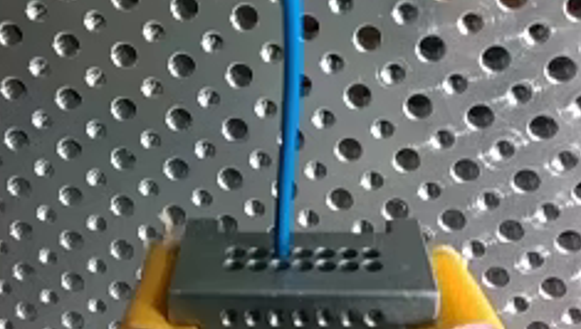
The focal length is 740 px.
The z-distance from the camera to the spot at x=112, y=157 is 0.27 m.
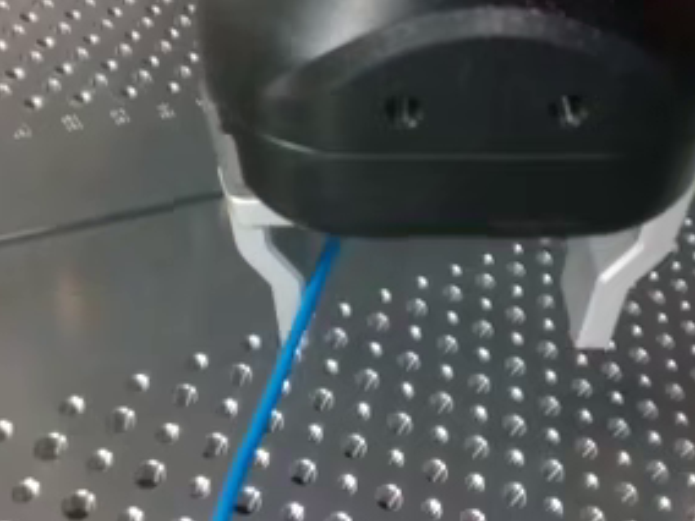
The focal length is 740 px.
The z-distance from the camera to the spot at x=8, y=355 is 0.23 m.
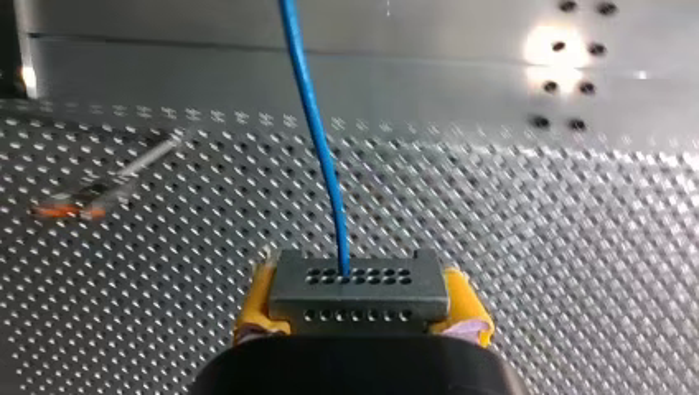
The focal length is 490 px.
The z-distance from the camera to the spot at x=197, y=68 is 0.40 m.
